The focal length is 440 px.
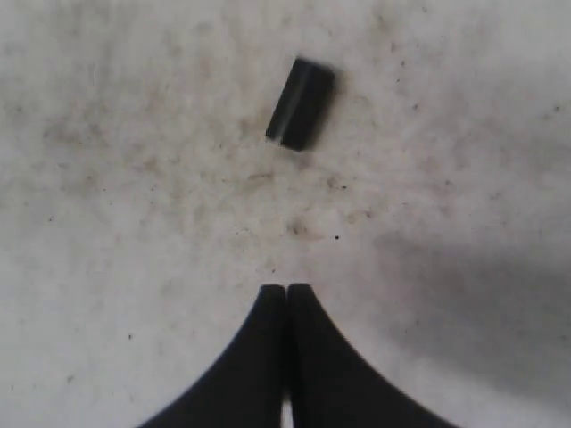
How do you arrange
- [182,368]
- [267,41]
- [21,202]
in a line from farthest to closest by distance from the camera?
[21,202]
[182,368]
[267,41]

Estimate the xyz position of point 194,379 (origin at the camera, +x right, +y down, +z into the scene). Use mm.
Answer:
(-45, 91, 217)

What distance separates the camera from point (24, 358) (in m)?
0.25

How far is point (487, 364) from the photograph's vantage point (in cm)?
17.6

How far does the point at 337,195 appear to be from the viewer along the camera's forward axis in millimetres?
189

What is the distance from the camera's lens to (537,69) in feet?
0.54

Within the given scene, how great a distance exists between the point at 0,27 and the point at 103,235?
127 millimetres

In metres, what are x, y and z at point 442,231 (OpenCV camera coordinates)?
(0.063, 0.015, 0.177)

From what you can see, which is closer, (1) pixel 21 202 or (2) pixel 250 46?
(2) pixel 250 46

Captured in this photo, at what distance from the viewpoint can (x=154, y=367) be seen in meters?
0.22

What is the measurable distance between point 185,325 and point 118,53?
137 millimetres

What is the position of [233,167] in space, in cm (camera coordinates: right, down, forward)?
(-2.4, -1.3, 20.2)

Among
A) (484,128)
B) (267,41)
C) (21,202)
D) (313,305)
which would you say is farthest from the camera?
(21,202)

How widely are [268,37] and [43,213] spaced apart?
15.3 cm

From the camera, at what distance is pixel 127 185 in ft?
0.72

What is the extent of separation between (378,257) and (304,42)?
0.10 m

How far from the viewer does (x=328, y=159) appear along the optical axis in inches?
7.44

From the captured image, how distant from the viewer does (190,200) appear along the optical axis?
210 millimetres

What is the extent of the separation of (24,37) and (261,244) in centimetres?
16.9

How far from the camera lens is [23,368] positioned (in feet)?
0.82

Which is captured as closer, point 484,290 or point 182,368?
point 484,290

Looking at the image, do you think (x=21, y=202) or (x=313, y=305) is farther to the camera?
(x=21, y=202)

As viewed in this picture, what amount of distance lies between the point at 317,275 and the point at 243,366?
0.391ft
